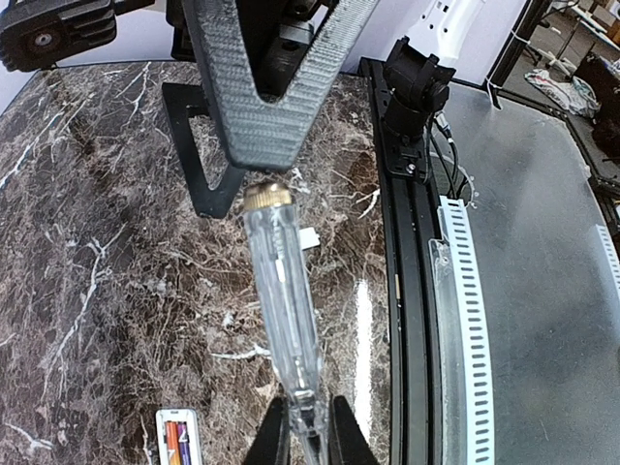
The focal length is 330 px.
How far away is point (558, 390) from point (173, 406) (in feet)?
1.49

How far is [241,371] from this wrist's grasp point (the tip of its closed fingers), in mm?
228

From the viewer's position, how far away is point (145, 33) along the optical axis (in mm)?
520

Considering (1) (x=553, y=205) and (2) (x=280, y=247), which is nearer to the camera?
(2) (x=280, y=247)

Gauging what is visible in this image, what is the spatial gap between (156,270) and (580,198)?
2.374 ft

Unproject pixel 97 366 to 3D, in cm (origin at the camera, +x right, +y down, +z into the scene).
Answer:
(-20.9, 13.5, 27.6)

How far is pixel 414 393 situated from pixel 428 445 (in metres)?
0.06

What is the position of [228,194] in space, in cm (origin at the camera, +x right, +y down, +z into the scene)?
(-3.7, -2.0, 16.1)

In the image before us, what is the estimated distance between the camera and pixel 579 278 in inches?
15.44

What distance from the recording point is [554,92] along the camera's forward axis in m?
2.27

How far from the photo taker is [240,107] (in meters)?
0.07

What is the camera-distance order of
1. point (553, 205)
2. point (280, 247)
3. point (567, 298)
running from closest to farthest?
1. point (280, 247)
2. point (567, 298)
3. point (553, 205)

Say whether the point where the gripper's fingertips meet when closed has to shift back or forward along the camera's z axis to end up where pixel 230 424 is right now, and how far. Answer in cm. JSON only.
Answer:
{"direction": "forward", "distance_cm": 17.8}

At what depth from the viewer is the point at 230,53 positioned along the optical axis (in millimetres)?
65

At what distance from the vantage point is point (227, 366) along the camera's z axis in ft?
0.98

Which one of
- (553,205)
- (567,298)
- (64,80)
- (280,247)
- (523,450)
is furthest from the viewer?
(64,80)

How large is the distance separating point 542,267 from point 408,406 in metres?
0.29

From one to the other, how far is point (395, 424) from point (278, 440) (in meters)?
0.28

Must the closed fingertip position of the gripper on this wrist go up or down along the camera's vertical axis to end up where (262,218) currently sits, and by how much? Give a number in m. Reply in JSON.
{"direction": "up", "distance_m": 0.058}

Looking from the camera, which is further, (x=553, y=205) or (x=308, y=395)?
(x=553, y=205)

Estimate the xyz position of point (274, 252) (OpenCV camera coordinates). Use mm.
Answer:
(-7, 5, 84)

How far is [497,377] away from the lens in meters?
0.31

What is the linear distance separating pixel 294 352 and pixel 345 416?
22mm

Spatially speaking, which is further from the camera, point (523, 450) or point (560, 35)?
point (560, 35)

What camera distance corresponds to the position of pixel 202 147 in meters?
0.43

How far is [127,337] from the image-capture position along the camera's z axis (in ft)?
0.97

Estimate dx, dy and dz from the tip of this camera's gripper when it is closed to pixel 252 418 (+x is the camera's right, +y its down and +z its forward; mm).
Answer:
(-49, 118, 184)
